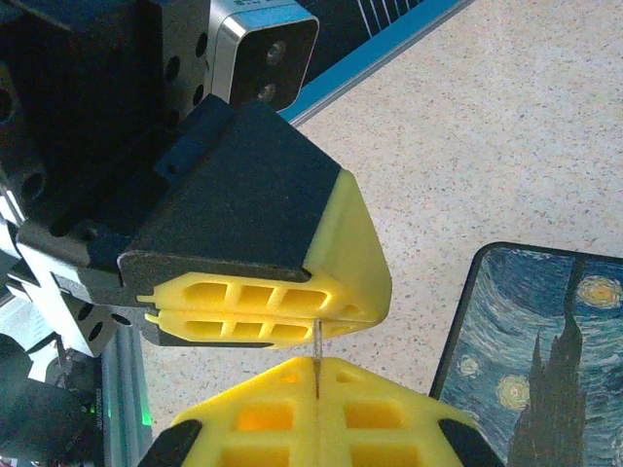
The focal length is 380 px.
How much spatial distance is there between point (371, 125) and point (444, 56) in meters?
0.134

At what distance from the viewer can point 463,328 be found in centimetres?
19.5

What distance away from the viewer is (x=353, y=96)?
0.511 metres

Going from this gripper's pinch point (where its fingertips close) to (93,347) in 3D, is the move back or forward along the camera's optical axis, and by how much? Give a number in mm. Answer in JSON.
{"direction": "forward", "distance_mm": 27}

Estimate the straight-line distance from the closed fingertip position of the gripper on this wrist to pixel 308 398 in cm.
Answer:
2.4

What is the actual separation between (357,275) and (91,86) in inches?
2.78

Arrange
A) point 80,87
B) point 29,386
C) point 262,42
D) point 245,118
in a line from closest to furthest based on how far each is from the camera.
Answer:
point 80,87
point 245,118
point 262,42
point 29,386

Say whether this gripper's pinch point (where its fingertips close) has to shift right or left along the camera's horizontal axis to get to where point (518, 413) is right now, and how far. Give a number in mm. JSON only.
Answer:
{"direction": "right", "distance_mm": 88}

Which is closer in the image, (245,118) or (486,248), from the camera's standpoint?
(245,118)

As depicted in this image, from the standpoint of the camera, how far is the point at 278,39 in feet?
0.449

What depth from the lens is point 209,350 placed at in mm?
366

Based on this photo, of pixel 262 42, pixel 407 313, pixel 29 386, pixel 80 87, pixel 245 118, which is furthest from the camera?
pixel 29 386

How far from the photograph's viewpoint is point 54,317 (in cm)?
10.5

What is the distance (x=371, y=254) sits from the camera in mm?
104

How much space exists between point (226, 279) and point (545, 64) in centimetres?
45.1

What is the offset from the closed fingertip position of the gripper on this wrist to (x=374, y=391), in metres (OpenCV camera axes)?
(0.010, -0.005, -0.021)

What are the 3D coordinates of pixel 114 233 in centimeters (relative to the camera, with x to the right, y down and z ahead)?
(-4.1, -0.1, 7.8)

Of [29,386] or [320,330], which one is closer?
[320,330]

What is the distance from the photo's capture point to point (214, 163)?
0.088 metres

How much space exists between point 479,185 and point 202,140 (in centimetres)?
30.5

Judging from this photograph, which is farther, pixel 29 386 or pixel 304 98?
pixel 304 98

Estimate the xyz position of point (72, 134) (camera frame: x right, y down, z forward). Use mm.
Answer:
(-50, -22, 79)

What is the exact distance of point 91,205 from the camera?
8.3cm

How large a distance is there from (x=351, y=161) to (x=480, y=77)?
0.566ft

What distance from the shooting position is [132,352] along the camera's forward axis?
1.340 ft

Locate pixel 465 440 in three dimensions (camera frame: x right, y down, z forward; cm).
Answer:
(2.3, 3.0, 5.7)

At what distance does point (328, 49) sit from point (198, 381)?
504mm
